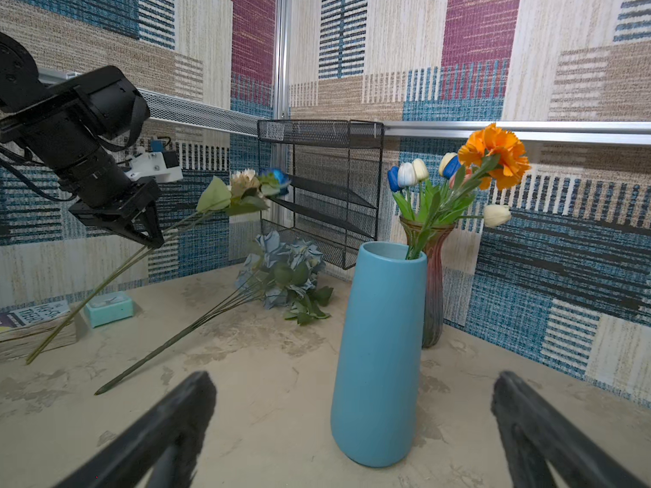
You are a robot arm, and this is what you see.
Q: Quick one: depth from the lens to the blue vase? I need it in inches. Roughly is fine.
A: ~11 inches
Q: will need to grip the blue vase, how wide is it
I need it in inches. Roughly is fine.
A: ~3 inches
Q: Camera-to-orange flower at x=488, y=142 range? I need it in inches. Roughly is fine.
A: ~13 inches
